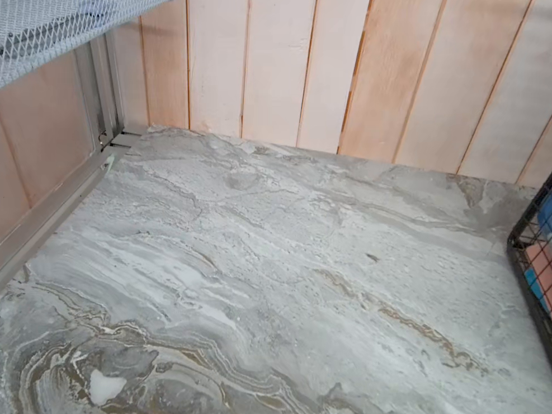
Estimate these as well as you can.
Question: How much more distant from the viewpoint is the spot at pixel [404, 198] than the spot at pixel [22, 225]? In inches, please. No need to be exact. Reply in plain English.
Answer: The range offset of the spot at pixel [404, 198] beyond the spot at pixel [22, 225] is 3 in.

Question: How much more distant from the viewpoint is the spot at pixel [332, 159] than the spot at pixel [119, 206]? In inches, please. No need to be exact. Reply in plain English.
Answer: The range offset of the spot at pixel [332, 159] beyond the spot at pixel [119, 206] is 4 in.

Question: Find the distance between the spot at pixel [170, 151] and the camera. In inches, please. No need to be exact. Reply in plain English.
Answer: The distance from the camera to the spot at pixel [170, 151] comes out to 16 in.

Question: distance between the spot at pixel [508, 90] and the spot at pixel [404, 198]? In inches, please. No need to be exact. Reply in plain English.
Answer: From the spot at pixel [508, 90] to the spot at pixel [404, 198] it is 6 in.

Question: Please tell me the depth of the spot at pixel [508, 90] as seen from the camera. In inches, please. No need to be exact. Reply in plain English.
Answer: The range from the camera to the spot at pixel [508, 90] is 16 in.

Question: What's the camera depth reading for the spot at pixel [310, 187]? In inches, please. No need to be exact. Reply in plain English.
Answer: The distance from the camera to the spot at pixel [310, 187] comes out to 15 in.

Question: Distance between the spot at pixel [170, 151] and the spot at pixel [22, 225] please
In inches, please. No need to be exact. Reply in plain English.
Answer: distance from the spot at pixel [170, 151] to the spot at pixel [22, 225] is roughly 6 in

